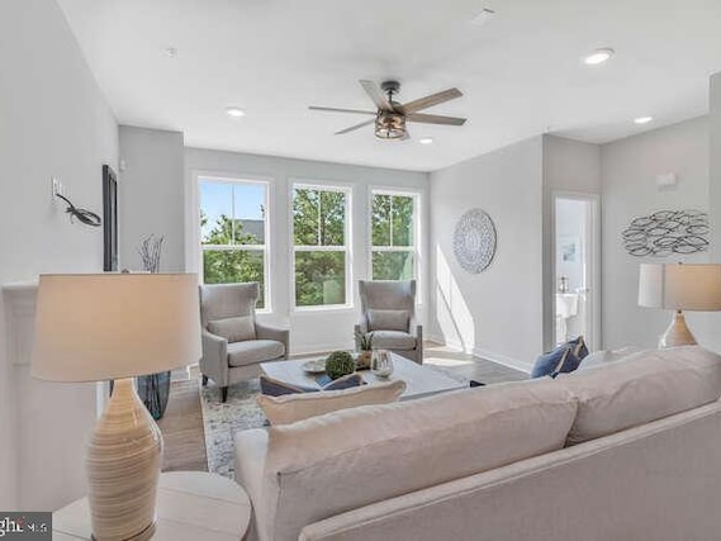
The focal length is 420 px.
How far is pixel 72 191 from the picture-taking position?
246cm

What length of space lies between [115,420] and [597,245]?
502 cm

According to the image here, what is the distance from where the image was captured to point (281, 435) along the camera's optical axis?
3.30 feet

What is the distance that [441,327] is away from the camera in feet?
20.1

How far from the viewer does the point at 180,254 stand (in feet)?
14.8

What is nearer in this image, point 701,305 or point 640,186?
point 701,305

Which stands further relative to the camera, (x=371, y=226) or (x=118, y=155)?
(x=371, y=226)

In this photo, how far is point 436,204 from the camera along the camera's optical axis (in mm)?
6217

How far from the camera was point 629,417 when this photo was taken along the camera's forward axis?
4.48 feet

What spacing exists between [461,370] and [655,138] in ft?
10.4

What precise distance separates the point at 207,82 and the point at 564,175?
3.69 metres

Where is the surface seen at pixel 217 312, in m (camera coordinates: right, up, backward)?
(-1.45, -0.42, -4.28)

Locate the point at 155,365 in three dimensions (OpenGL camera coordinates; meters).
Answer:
(-0.52, -0.24, -1.07)

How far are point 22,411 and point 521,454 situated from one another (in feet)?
5.46

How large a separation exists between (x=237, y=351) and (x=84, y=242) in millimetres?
1509

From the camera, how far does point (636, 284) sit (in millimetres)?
4371

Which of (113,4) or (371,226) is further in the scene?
(371,226)

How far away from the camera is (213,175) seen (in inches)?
202

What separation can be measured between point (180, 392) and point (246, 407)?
2.95 feet

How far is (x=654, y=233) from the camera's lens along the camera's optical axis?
4209 millimetres

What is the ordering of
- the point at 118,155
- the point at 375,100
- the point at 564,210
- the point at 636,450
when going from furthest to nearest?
1. the point at 564,210
2. the point at 118,155
3. the point at 375,100
4. the point at 636,450

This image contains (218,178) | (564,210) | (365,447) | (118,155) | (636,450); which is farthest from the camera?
(564,210)

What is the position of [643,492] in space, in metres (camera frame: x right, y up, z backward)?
(0.92, -0.72, -1.35)
